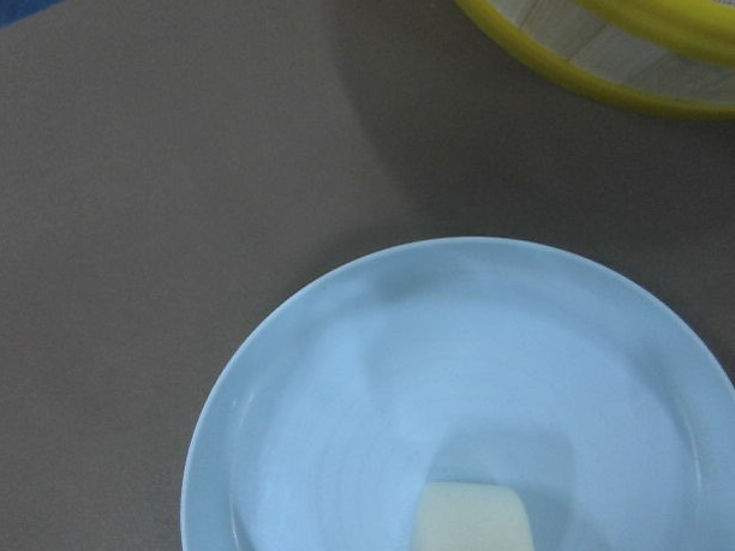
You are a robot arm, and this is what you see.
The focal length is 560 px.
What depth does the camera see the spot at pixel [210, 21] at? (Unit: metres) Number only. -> 0.190
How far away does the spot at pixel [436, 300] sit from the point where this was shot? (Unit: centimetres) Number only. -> 19.0
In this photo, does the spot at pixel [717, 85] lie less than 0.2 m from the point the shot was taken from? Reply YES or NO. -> YES.
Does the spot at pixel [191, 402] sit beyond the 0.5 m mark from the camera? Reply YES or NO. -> NO.
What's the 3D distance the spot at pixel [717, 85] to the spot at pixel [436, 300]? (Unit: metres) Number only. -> 0.103
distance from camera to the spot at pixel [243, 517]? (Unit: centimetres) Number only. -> 19.6
